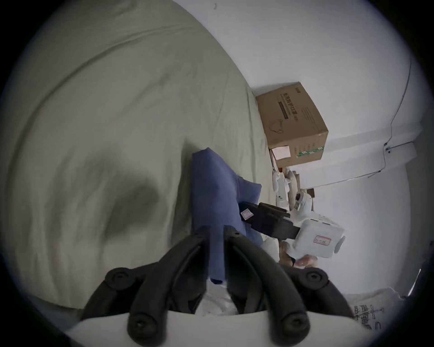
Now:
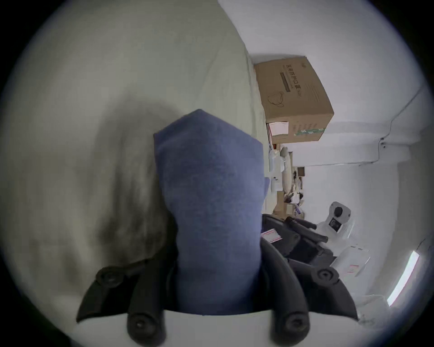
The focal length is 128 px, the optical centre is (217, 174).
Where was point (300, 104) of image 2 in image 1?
[297, 129]
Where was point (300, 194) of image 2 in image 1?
hidden
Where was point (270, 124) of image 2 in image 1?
[273, 149]
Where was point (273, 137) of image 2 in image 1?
[277, 161]
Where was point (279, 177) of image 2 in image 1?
[284, 196]
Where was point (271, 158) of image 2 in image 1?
[274, 180]
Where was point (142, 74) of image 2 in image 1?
[192, 127]
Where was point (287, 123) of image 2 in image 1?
[288, 147]
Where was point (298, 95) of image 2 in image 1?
[295, 121]
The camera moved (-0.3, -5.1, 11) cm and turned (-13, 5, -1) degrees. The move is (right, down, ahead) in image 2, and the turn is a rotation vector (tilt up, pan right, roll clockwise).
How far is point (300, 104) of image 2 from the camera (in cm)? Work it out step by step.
In image 1: (297, 129)
Lens distortion: too large to triangulate
Depth ≈ 63.9 cm
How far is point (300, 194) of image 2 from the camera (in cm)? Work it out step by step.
In image 1: hidden, so can't triangulate
Depth ≈ 260.0 cm
